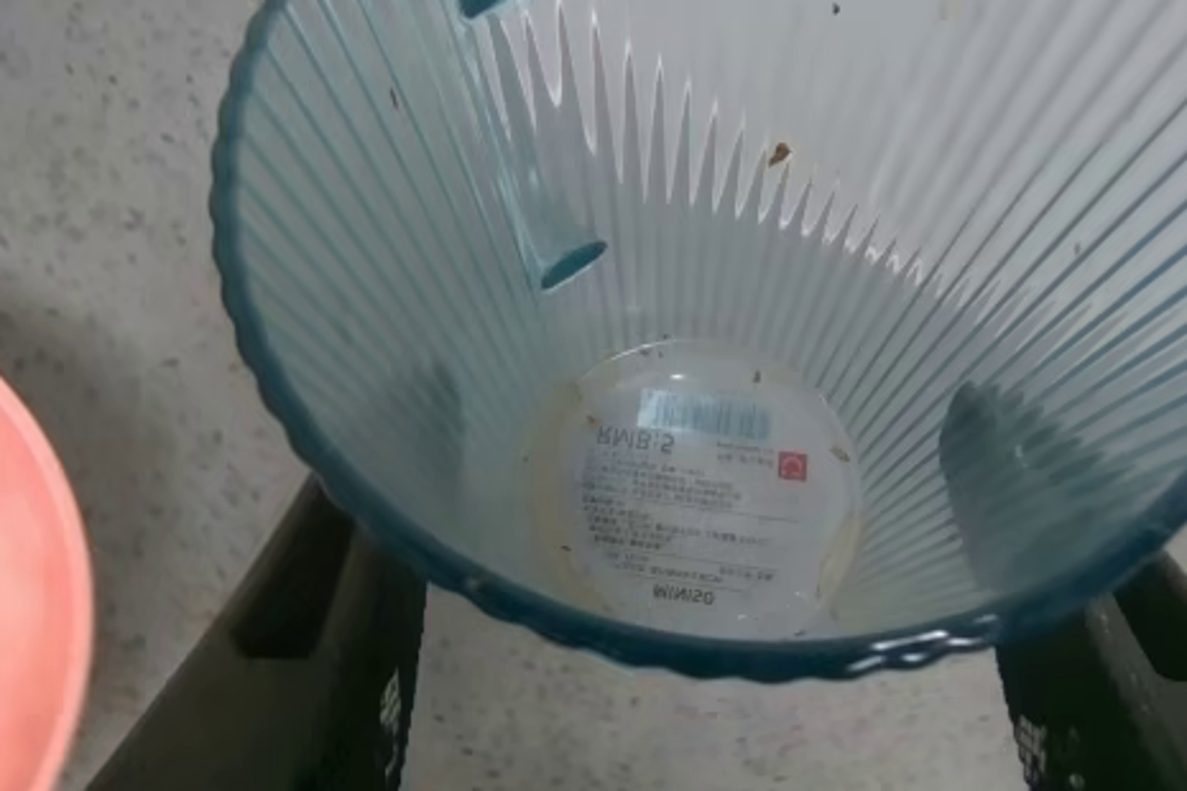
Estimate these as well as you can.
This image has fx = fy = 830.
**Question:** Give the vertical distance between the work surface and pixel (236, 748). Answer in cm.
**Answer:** 15.8 centimetres

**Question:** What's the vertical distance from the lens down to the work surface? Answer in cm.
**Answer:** 23.8 centimetres

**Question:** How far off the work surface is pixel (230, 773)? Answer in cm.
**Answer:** 16.0 centimetres

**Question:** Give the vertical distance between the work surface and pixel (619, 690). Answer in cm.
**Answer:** 0.0 centimetres

